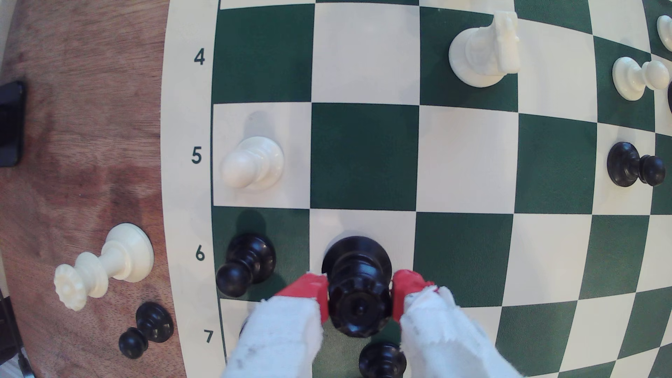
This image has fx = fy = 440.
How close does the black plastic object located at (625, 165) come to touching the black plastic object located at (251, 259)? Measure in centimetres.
13

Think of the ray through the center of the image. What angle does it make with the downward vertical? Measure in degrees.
9

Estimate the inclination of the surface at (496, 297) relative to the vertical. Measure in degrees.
90

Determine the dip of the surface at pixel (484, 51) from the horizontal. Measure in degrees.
75

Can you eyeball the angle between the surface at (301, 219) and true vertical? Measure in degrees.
90

